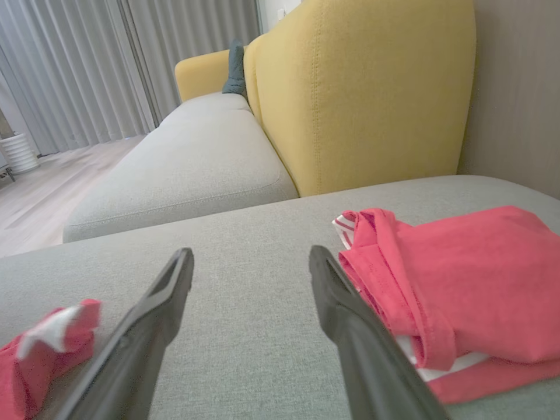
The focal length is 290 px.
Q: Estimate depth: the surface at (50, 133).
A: Close to 338cm.
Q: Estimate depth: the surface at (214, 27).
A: Close to 328cm.
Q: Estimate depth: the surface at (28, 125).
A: Close to 329cm.
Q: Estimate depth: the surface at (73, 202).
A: Close to 172cm.
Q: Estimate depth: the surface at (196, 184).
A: Close to 65cm.
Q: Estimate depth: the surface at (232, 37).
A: Close to 335cm.
